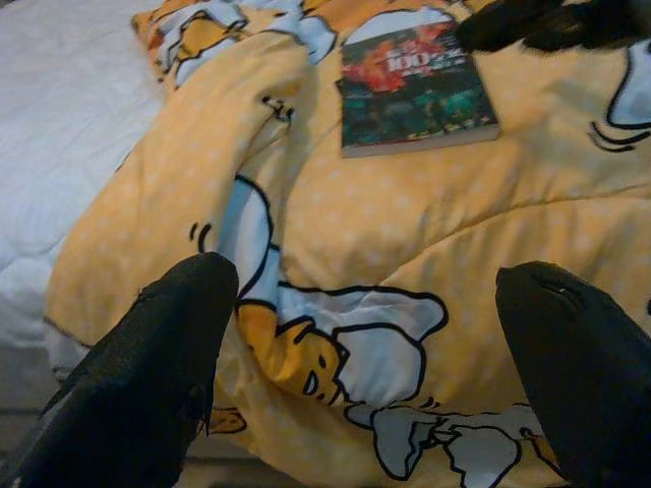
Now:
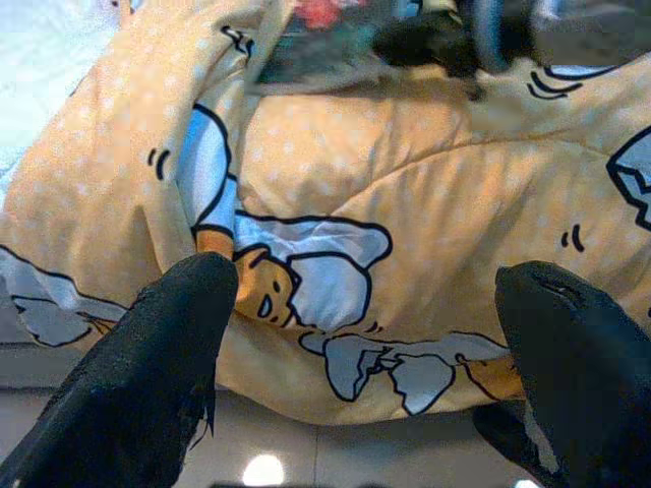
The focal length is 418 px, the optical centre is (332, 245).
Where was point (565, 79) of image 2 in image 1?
[630, 129]
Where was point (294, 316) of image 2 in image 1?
[342, 393]
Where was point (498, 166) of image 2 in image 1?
[564, 227]
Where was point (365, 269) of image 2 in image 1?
[419, 342]
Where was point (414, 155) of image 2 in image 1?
[469, 218]
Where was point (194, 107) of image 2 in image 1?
[236, 178]
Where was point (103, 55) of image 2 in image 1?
[148, 130]
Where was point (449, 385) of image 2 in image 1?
[514, 463]
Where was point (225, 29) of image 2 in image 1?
[265, 100]
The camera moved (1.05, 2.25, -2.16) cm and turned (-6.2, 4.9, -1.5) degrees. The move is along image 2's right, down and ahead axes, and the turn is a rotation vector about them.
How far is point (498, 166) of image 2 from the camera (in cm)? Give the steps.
Same point in image 1: (564, 227)
Lens distortion: small
Without the rotation = (564, 227) rotated by (6.2, -4.9, 1.5) degrees = (522, 188)
Shift in x = 522 - 498 = 24 px
Pixels from centre = 522 - 332 = 190 px
Depth = (focal length * move right - pixels from centre * move ahead) / shift = (418 * 1.05 - 190 * (-2.16)) / 24 = (438.9 - (-410.4)) / 24 = 849.3 / 24 = 35.4 cm
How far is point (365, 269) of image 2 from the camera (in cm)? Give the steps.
Same point in image 1: (419, 342)
Lens distortion: small
Without the rotation = (419, 342) rotated by (6.2, -4.9, 1.5) degrees = (379, 296)
Shift in y = 296 - 269 = 27 px
Pixels from centre = 296 - 245 = 51 px
Depth = (focal length * move down - pixels from centre * move ahead) / shift = (418 * 2.25 - 51 * (-2.16)) / 27 = (940.5 - (-110.16)) / 27 = 1050.66 / 27 = 38.9 cm
